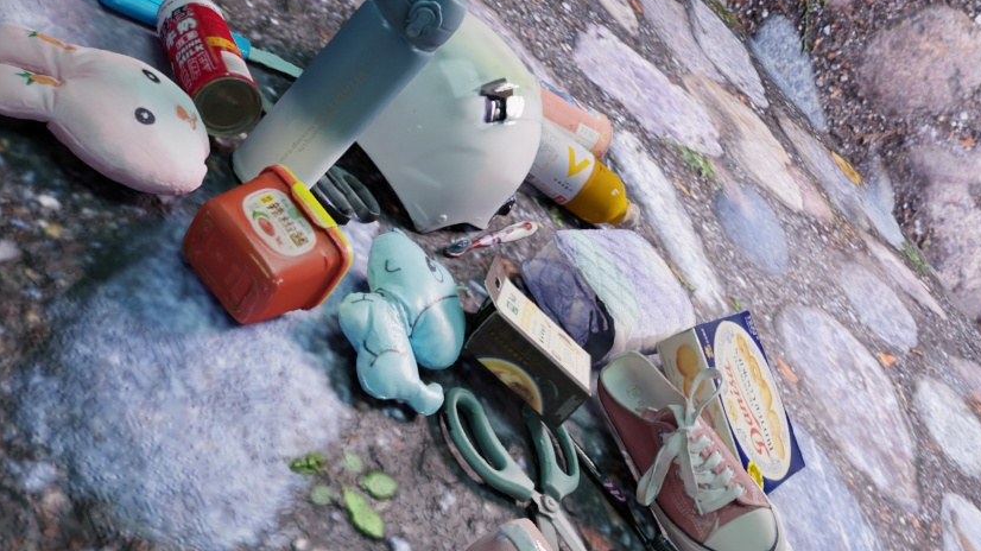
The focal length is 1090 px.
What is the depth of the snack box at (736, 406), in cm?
110.1
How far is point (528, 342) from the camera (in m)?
0.885
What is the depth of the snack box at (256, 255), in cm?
74.1
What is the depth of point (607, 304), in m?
1.050
